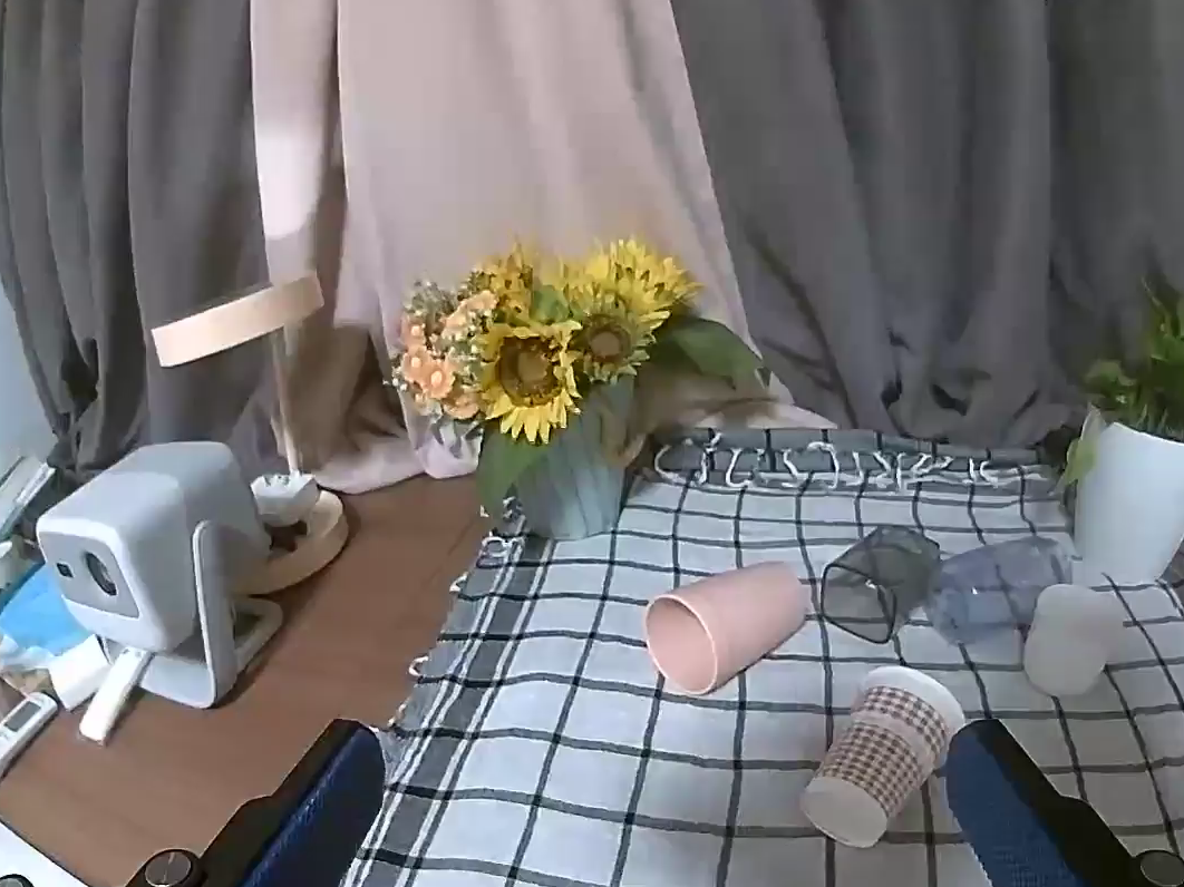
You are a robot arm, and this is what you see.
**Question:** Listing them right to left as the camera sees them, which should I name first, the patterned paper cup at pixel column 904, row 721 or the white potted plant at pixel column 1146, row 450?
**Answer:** the white potted plant

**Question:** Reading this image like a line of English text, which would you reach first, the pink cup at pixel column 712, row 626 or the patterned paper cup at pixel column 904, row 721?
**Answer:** the pink cup

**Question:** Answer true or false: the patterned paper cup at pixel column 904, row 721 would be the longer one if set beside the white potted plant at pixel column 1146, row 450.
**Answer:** false

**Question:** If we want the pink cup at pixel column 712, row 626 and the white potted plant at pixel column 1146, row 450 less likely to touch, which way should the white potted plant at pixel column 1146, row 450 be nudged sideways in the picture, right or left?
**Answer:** right

